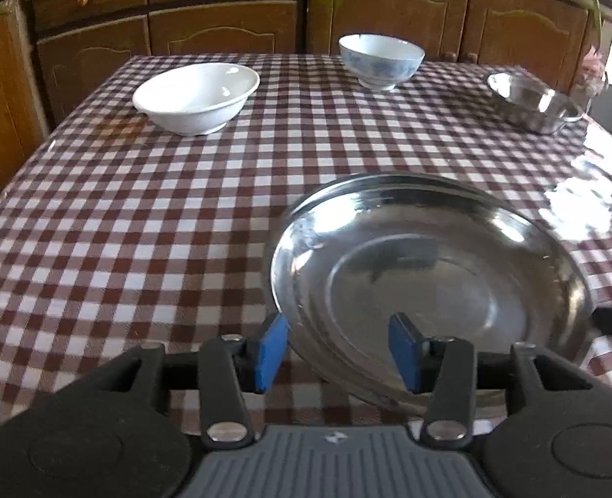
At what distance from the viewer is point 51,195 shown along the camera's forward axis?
0.32m

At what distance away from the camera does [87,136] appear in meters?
0.40

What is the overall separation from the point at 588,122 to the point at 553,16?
41.6cm

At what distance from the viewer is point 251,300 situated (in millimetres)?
244

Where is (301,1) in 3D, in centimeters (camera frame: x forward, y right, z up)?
(71.2, -2.2, 56.2)

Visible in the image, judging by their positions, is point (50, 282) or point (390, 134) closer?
point (50, 282)

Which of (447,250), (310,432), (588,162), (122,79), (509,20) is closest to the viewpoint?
(310,432)

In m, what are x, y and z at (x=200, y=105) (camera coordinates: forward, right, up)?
(0.434, -0.137, 0.180)

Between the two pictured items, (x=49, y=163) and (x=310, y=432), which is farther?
(x=49, y=163)

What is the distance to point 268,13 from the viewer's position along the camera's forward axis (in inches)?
28.48

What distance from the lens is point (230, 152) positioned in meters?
0.38

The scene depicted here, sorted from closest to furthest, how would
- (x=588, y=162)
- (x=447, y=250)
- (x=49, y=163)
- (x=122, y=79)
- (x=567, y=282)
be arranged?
(x=567, y=282) < (x=447, y=250) < (x=49, y=163) < (x=588, y=162) < (x=122, y=79)

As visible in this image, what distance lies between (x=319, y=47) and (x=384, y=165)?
56.6 centimetres

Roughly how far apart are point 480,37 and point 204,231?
825mm

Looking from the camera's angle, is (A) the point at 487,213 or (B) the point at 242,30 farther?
(B) the point at 242,30

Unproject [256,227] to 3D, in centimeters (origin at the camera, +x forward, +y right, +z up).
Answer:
(29.6, -4.0, 1.7)

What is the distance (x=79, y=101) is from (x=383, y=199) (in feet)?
3.22

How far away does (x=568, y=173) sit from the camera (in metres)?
0.37

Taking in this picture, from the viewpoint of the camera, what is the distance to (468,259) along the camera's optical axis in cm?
23.8

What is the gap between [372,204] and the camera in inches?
10.09

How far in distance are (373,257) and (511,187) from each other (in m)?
0.20

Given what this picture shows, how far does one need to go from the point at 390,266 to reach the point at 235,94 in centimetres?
30.6

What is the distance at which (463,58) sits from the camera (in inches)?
30.11
